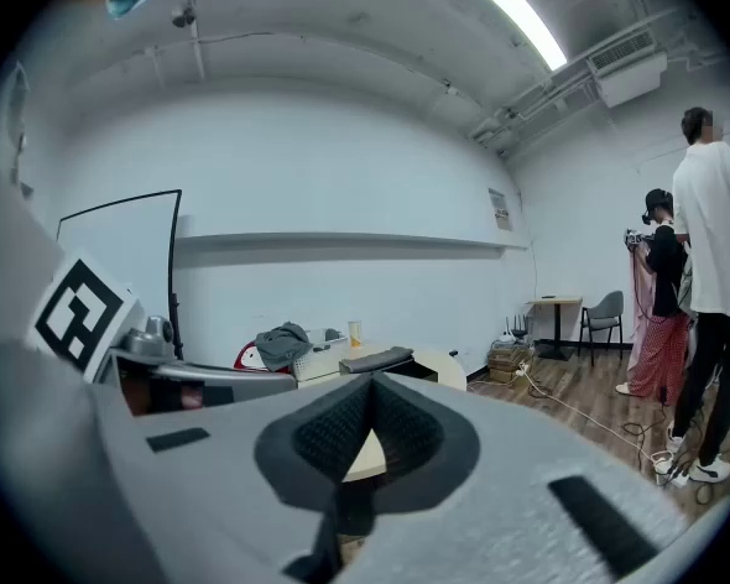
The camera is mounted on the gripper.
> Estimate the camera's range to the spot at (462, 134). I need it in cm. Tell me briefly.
Roughly 182.2 cm.
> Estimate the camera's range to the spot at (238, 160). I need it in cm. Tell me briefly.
Roughly 94.2 cm.
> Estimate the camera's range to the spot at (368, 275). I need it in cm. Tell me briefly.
Roughly 138.2 cm.
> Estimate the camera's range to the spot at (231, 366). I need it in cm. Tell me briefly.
Roughly 101.3 cm.
